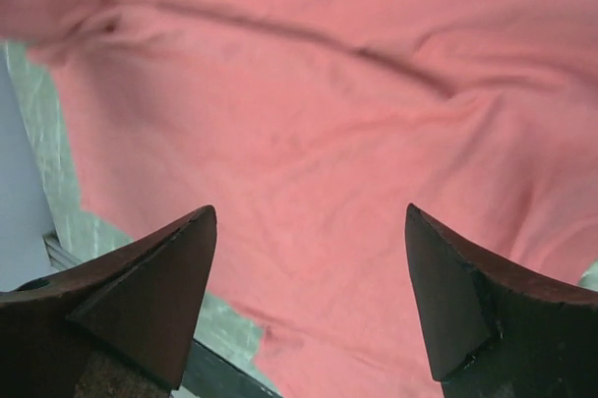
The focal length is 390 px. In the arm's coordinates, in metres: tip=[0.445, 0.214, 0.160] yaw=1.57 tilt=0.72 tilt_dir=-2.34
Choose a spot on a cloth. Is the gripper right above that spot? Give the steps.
Cloth: pixel (307, 84)
Where the gripper would land: (429, 125)
Gap right in the image ≈ -0.096 m
Gap up in the image ≈ 0.019 m
Image right, in the arm's axes = (cos(yaw), sin(yaw)) = (cos(1.57), sin(1.57)) = (0.001, 1.000)
Image up, in the arm's axes = (-sin(yaw), cos(yaw)) = (-1.000, 0.001)
Move = gap right * image right + gap up * image up = -0.096 * (0.001, 1.000) + 0.019 * (-1.000, 0.001) = (-0.019, -0.096) m
Goal = tip + move = (0.445, 0.214) + (-0.019, -0.096) = (0.426, 0.118) m
Distance to move = sqrt((-0.019)^2 + (-0.096)^2) = 0.098 m
Lined up (within 0.02 m)? 0.098 >= 0.02, so no
